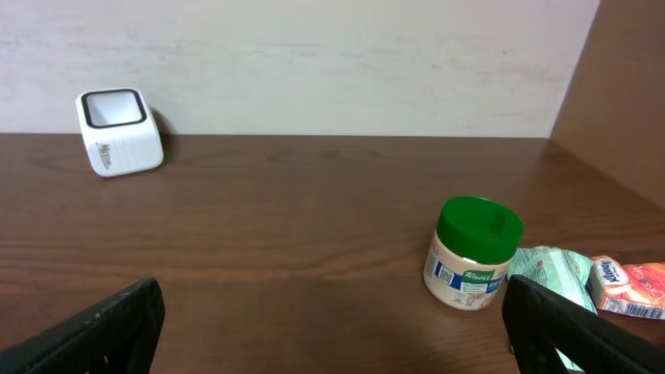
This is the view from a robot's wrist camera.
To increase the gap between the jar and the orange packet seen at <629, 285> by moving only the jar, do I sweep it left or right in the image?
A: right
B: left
B

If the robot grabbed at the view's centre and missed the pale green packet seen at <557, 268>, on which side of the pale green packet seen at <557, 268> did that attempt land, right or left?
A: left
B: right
A

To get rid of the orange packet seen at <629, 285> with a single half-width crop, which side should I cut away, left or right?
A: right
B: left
A

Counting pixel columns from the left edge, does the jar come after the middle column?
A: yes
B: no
A

